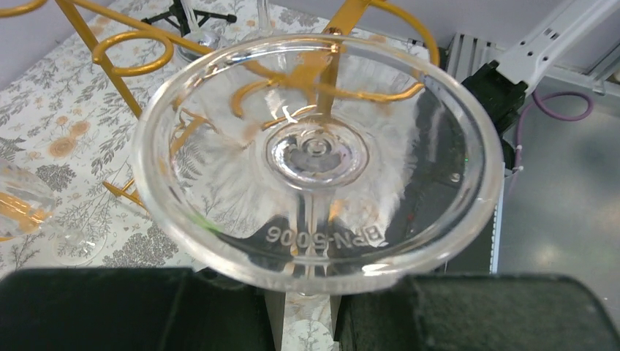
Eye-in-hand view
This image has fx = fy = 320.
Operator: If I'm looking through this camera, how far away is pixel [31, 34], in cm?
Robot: around 57 cm
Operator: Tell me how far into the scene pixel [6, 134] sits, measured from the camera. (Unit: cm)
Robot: around 51 cm
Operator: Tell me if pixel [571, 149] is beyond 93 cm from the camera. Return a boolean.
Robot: false
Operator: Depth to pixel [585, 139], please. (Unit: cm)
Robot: around 58 cm
